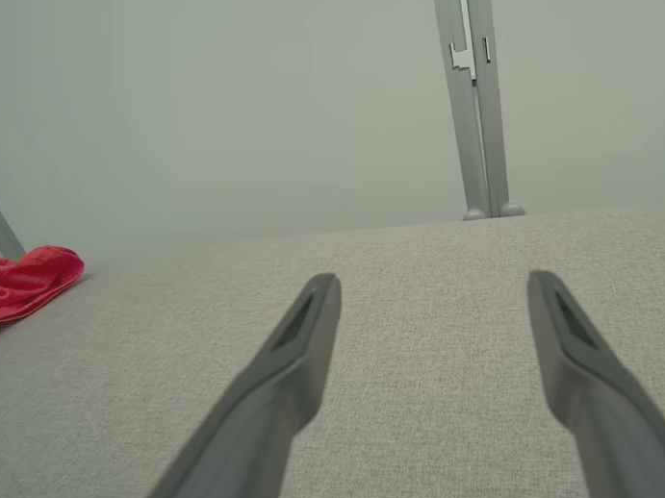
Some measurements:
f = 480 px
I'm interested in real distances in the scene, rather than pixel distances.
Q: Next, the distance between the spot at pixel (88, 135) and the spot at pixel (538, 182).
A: 69.6 centimetres
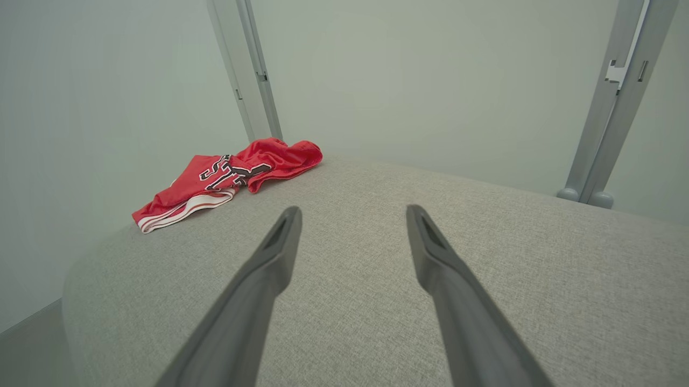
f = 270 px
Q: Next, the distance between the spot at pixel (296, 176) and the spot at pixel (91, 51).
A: 56.1 centimetres
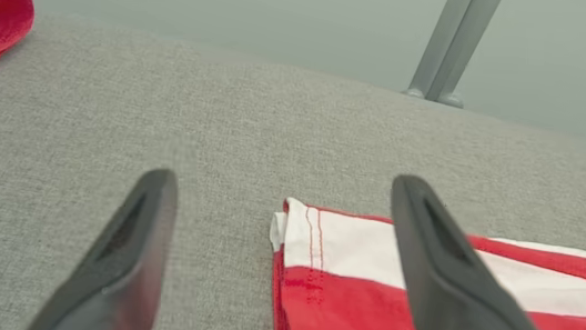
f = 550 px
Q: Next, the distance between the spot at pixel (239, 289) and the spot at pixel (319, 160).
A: 10.4 centimetres
